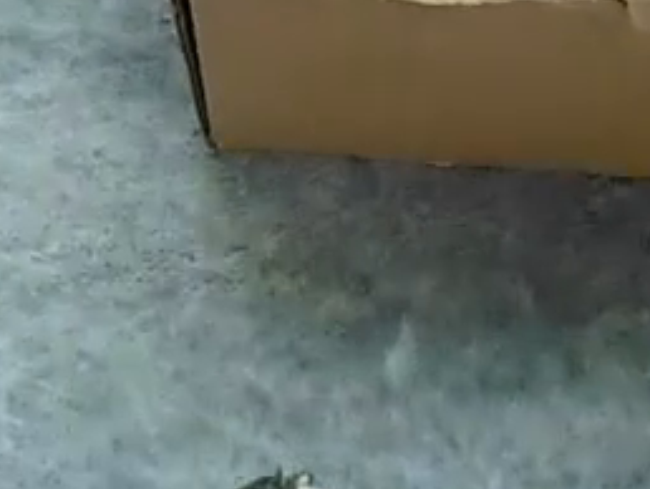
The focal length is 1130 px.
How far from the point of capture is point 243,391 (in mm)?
172

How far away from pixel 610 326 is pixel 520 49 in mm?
48

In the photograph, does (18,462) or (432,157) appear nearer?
(18,462)

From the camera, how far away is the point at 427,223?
185 mm

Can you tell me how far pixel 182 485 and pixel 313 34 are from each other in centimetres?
6.7

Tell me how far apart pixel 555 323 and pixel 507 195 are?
0.078ft

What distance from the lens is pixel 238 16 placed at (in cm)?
15.5

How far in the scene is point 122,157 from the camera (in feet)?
0.620

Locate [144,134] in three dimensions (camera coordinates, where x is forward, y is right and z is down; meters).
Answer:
(0.191, -0.030, -0.018)

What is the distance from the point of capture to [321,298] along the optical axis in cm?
17.9

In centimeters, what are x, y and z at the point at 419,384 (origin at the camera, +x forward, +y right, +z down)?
(17.3, 1.4, 2.1)

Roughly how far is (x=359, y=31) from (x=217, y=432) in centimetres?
6.2

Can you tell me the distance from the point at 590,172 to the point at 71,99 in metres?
0.087

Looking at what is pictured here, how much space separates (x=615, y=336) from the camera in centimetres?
17.7

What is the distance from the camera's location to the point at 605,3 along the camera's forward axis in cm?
14.7

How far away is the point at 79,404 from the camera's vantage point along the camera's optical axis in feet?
0.559

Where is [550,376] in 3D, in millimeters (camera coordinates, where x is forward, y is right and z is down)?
(174, 35, 20)

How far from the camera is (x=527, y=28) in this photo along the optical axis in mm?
152
